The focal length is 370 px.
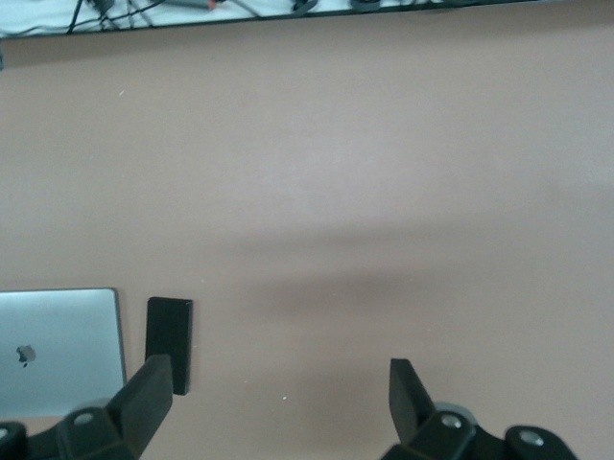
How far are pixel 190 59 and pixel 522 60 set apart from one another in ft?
1.63

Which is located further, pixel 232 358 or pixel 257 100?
pixel 232 358

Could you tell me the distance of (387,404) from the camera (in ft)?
1.97

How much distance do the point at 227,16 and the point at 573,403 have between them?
803mm

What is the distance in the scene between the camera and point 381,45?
550mm

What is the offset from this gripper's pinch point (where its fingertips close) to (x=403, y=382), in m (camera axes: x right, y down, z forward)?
(0.043, -0.008, -0.038)

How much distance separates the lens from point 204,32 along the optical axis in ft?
1.83

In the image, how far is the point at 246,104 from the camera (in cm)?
56.5

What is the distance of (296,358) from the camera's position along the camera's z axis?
0.60 m

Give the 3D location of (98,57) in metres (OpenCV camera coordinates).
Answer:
(-0.325, -0.268, 0.566)

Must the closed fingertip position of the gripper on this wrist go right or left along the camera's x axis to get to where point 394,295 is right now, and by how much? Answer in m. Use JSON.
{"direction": "right", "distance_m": 0.145}

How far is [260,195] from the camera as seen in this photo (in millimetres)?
578

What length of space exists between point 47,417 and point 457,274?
0.72m

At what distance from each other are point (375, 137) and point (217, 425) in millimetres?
534

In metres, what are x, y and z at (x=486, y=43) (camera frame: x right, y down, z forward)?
(0.262, -0.278, 0.544)

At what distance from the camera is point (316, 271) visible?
0.58m

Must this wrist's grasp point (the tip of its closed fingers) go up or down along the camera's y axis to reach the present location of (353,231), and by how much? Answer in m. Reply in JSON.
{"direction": "up", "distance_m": 0.060}

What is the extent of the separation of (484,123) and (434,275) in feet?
0.80

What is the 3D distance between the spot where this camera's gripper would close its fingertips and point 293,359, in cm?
46.1

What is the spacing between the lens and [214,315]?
0.60 m

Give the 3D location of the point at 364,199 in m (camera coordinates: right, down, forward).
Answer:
(0.084, -0.049, 0.572)

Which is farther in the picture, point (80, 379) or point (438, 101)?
point (80, 379)

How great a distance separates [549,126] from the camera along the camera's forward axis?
21.73 inches

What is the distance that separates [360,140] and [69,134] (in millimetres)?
456
